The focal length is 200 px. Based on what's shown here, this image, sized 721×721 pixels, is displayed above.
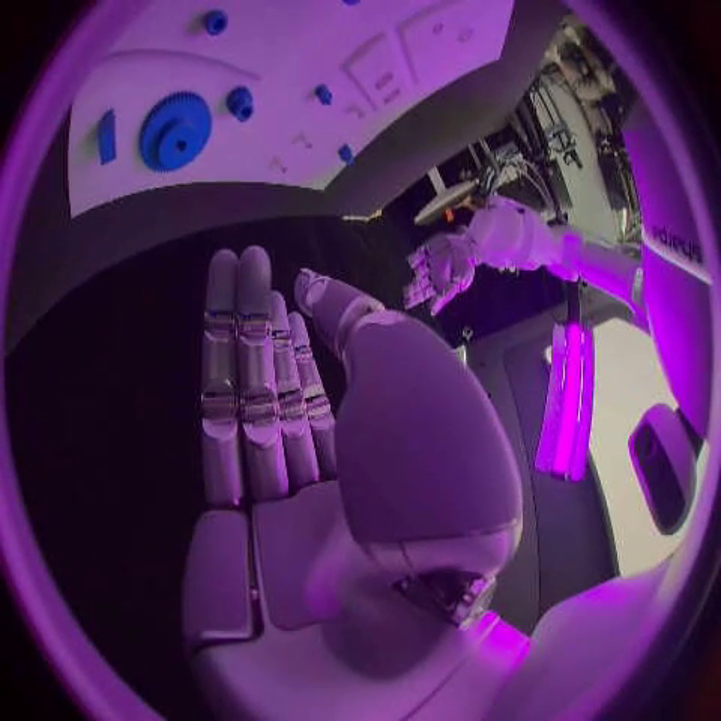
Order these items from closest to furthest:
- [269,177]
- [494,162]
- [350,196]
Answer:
[269,177]
[350,196]
[494,162]

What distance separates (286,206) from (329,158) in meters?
0.119

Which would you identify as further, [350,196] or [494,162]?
[494,162]

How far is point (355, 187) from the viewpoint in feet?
1.429

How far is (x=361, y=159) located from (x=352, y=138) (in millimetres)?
88

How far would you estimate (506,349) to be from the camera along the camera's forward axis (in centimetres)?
206.8

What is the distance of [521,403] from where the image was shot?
153.0cm

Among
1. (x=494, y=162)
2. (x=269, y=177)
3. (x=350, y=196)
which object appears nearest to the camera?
(x=269, y=177)

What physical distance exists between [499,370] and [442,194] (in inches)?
64.13

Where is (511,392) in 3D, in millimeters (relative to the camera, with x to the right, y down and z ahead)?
(1587, 264, 1689)

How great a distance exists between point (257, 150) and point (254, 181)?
0.163 feet

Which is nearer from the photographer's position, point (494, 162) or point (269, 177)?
point (269, 177)

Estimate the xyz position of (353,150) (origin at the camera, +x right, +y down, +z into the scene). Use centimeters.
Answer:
(-0.2, -29.5, 28.5)

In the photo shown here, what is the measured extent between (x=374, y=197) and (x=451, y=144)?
277 millimetres

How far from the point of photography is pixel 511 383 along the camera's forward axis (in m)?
1.745

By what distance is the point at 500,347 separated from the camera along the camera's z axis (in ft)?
7.045

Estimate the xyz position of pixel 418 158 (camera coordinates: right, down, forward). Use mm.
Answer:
(174, -444, 437)

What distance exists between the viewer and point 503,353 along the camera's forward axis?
6.772ft

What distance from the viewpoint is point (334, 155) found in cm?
27.1

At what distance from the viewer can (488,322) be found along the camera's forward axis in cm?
241.2

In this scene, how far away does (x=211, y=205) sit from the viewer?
0.202 m

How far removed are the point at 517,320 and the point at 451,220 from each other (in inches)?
55.25
